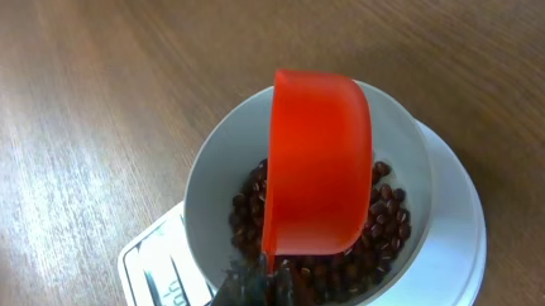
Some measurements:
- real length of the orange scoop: 48 mm.
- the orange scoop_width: 26 mm.
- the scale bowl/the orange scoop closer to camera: The orange scoop.
